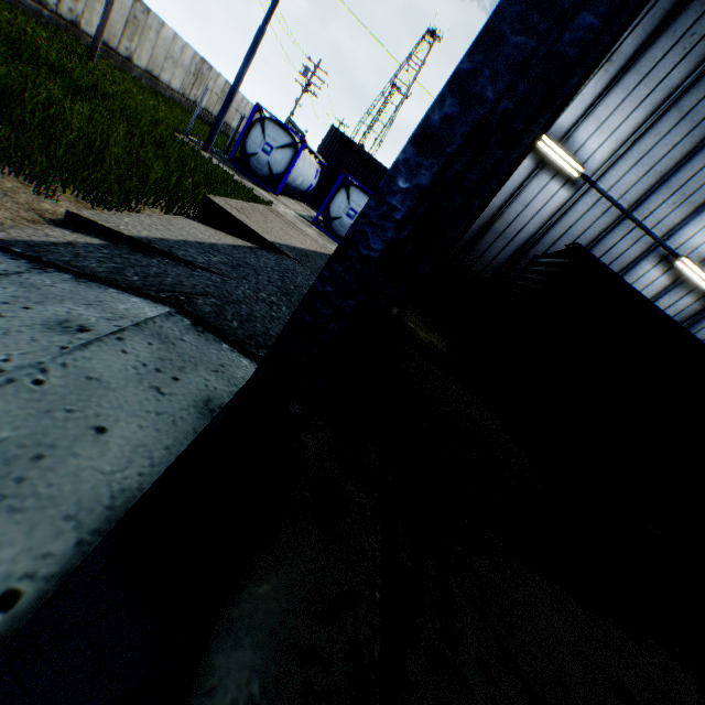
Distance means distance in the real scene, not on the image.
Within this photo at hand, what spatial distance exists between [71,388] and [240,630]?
4.66 ft

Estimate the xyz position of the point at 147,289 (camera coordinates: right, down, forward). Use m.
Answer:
(-1.87, -0.58, 3.20)

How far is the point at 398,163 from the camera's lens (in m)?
0.79

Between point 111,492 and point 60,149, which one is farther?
point 60,149

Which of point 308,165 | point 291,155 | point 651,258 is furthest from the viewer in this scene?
point 308,165

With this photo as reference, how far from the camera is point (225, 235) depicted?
21.8 feet

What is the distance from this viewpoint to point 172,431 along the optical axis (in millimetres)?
1979

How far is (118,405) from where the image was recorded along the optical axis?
1896mm

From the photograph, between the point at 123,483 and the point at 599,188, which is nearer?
the point at 123,483

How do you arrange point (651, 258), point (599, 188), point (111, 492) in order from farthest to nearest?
point (651, 258), point (599, 188), point (111, 492)

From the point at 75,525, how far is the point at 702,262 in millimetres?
15510

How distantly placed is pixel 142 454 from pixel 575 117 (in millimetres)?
12976

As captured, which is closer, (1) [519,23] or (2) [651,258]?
(1) [519,23]

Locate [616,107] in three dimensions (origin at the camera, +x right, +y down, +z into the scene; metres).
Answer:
(7.16, -6.65, 9.56)

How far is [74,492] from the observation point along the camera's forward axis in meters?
1.44

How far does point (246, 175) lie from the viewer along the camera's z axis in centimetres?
1747

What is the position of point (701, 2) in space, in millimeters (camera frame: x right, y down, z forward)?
(8245, -8271, 8336)

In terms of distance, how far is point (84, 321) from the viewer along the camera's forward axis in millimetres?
2330

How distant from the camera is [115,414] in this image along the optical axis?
6.04 ft

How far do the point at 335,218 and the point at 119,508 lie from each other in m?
18.5

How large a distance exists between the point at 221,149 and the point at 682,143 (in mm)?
19610

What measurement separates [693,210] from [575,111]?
457 centimetres

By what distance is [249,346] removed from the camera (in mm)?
3256
